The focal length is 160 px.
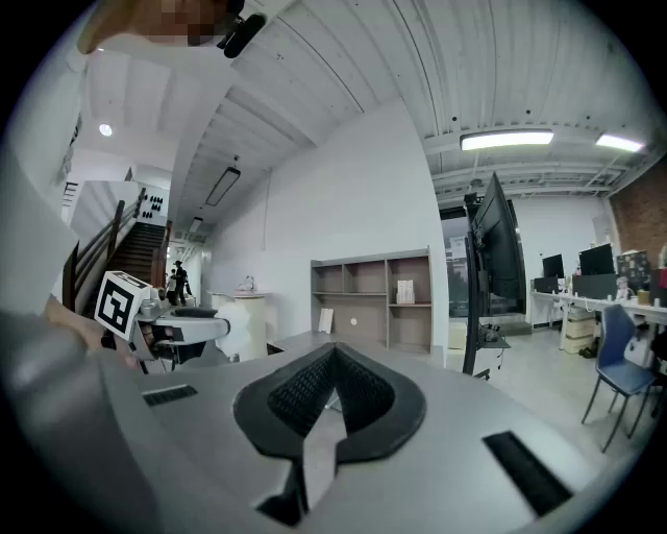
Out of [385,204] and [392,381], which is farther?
[385,204]

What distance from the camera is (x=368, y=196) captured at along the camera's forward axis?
1.18m

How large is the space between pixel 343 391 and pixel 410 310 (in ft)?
3.23

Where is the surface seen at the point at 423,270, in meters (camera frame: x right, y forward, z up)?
(0.554, 0.914, -0.034)

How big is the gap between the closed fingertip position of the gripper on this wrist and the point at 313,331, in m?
1.25

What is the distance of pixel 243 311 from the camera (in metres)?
0.21

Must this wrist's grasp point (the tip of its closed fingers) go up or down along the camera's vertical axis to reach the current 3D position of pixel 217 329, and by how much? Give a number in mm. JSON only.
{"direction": "down", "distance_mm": 33}

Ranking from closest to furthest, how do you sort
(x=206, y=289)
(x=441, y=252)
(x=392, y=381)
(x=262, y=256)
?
(x=392, y=381), (x=441, y=252), (x=262, y=256), (x=206, y=289)

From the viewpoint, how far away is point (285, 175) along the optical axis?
1.90 meters

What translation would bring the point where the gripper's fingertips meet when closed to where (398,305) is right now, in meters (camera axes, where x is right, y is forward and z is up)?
(0.372, 0.754, -0.178)

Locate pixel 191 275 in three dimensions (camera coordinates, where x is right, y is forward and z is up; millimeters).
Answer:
(-4558, 3931, -337)

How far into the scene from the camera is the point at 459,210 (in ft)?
9.53

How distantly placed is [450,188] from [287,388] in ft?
12.30

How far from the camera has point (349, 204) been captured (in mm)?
1271

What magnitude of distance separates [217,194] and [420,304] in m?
2.98

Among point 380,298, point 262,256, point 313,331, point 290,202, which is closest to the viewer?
point 380,298

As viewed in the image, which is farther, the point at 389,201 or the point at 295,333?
the point at 295,333

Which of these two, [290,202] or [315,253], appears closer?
[315,253]

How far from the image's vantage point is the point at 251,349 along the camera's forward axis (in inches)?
49.51

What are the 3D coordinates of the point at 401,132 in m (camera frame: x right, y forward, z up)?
(0.554, 1.031, 1.109)

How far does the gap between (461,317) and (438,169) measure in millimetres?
2932

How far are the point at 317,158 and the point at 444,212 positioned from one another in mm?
3105

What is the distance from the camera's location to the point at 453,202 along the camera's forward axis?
2726 mm

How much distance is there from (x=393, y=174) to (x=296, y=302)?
1.44 meters

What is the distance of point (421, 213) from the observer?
3.090 feet

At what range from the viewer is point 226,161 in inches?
71.56

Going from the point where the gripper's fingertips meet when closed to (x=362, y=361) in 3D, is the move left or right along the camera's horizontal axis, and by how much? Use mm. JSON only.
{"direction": "right", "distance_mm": 22}
